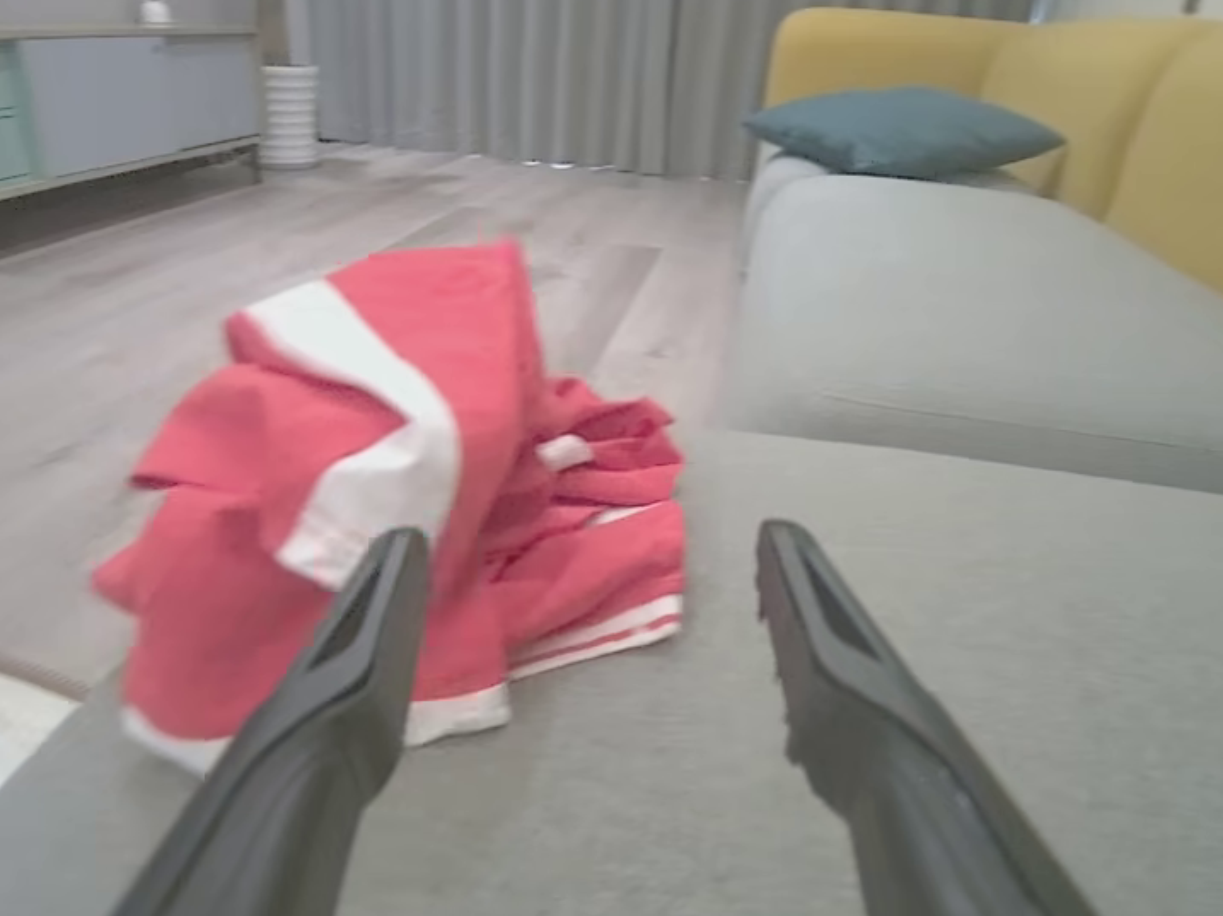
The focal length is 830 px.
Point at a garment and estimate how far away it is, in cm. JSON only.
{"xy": [377, 422], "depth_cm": 25.1}
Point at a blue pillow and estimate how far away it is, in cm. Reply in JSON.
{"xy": [901, 132], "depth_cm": 161.4}
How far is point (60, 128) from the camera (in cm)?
205.7
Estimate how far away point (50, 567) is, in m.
0.944
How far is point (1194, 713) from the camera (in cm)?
28.8
